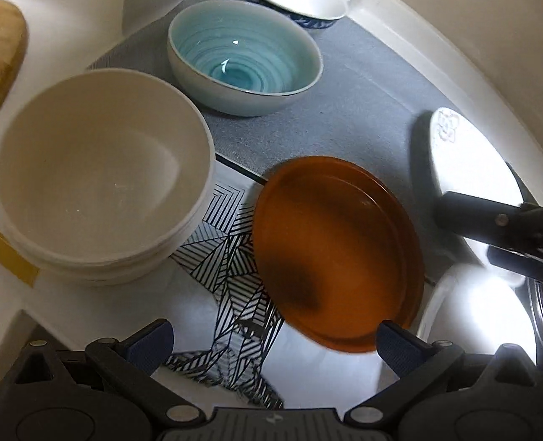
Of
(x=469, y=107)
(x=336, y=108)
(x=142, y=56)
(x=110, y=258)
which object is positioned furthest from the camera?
(x=469, y=107)

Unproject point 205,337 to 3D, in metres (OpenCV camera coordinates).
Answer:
(-0.041, 0.071, 0.178)

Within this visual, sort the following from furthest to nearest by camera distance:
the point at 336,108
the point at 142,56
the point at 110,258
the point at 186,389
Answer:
the point at 336,108 > the point at 142,56 > the point at 186,389 > the point at 110,258

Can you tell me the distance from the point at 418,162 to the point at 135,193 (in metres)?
0.279

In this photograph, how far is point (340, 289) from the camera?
22.1 centimetres

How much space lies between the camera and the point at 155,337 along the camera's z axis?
0.361ft

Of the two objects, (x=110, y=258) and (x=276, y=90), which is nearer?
(x=110, y=258)

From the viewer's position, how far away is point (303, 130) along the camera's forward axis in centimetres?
26.2

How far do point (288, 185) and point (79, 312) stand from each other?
0.559 feet

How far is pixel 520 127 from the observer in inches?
16.44

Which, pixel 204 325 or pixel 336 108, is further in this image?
pixel 336 108

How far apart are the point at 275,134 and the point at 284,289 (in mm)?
127

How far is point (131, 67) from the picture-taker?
0.221 meters

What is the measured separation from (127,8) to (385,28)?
1.314 feet

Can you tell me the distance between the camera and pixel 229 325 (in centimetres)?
18.6

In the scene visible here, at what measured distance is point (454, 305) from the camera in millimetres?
244

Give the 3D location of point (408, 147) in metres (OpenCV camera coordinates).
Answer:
(0.148, -0.082, 0.308)

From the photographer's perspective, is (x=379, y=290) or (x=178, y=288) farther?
(x=379, y=290)

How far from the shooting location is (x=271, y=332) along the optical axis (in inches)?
7.62

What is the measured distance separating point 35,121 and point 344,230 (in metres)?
0.229

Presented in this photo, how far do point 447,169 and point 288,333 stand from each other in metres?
0.270

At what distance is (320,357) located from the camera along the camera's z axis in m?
0.199

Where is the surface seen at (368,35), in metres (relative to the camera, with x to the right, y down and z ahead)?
(0.144, -0.286, 0.394)
